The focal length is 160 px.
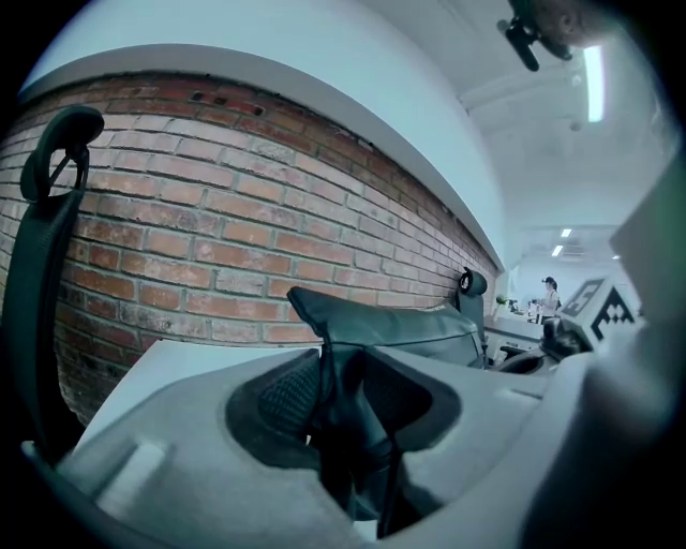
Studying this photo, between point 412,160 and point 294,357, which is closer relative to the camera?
point 294,357

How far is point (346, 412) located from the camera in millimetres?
83

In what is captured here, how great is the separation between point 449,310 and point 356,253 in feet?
1.077

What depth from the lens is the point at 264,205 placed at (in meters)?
0.350

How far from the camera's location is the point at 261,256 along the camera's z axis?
1.169 feet

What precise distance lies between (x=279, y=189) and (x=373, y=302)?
45.2 centimetres

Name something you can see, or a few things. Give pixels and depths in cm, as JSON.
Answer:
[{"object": "wall", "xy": [214, 237], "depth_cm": 29.8}]

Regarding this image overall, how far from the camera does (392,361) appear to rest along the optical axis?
3.12 inches

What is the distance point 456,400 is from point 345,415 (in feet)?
0.237

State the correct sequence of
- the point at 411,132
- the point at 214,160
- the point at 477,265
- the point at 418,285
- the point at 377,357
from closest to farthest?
1. the point at 377,357
2. the point at 214,160
3. the point at 411,132
4. the point at 418,285
5. the point at 477,265

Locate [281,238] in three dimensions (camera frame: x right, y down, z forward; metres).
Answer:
(-0.151, -0.084, 0.379)

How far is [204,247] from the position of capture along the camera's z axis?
28.7 centimetres

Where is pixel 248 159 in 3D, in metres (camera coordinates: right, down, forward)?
(-0.232, -0.279, 0.315)

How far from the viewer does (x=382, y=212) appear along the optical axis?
549 mm

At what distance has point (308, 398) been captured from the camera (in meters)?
0.084

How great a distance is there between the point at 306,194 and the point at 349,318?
1.280ft

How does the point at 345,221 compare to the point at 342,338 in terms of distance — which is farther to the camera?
the point at 345,221

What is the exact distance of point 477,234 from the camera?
95.8cm
